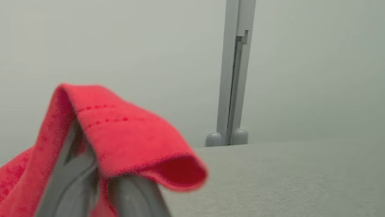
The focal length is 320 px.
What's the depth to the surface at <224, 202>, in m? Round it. 0.42 meters
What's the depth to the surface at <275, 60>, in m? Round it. 0.85 meters
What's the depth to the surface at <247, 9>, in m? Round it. 0.78 meters
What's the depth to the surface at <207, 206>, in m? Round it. 0.41 meters
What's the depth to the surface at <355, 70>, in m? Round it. 0.93 meters
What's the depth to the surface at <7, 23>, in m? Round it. 0.62 meters
